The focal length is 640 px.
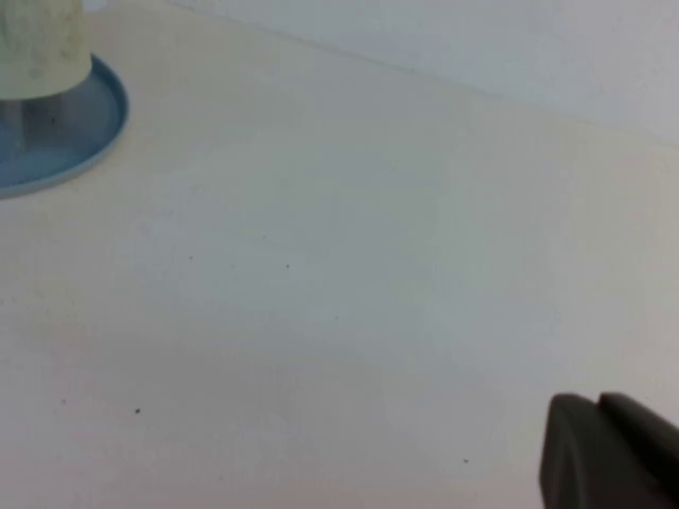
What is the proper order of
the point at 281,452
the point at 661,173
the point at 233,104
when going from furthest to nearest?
the point at 661,173 > the point at 233,104 > the point at 281,452

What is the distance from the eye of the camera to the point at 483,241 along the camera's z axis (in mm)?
394

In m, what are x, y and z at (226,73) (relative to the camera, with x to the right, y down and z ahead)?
(-0.080, -0.141, 0.468)

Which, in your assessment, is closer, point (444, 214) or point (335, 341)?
point (335, 341)

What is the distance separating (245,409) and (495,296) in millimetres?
161

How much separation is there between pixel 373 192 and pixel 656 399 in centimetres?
19.5

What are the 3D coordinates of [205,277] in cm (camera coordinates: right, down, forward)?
(-6.5, 0.4, 31.8)

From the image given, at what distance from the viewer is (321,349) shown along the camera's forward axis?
0.302 meters

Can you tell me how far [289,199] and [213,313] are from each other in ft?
0.335

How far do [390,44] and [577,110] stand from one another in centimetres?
17.1

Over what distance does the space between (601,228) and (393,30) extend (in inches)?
9.34

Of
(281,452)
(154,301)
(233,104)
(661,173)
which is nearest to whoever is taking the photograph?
(281,452)

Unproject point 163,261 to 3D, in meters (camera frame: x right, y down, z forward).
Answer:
(-0.086, -0.003, 0.319)

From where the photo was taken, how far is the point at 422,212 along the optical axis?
401 mm

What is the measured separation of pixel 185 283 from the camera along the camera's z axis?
31.2cm

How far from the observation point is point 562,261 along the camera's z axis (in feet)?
1.302

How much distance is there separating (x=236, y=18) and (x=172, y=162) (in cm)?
21.9

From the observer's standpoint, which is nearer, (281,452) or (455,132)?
(281,452)

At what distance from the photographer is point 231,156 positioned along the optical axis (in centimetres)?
39.6

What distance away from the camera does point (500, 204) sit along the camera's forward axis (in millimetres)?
429

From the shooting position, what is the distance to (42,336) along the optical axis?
0.890 ft

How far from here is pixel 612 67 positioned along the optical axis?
53.1cm
